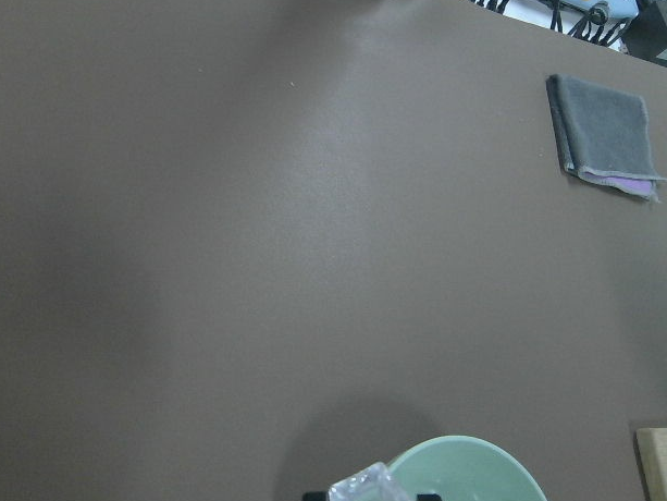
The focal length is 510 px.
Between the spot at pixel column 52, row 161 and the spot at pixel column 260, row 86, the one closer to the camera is the spot at pixel column 52, row 161.
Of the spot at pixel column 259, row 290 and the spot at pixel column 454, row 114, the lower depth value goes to the spot at pixel column 259, row 290.
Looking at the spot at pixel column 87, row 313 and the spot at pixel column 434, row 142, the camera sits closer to the spot at pixel column 87, row 313.
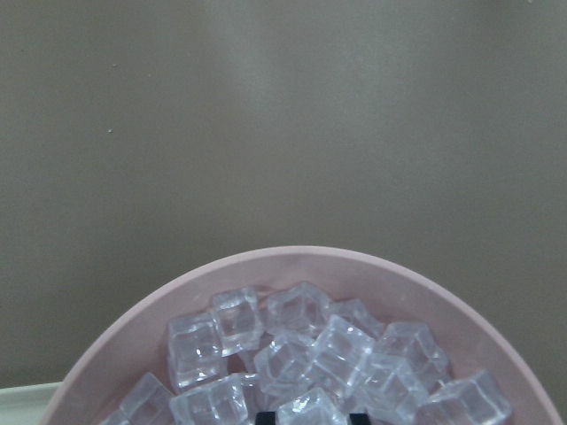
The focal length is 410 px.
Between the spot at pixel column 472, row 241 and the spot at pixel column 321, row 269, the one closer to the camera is the spot at pixel column 321, row 269.
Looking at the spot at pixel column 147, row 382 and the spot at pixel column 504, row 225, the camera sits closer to the spot at pixel column 147, row 382.
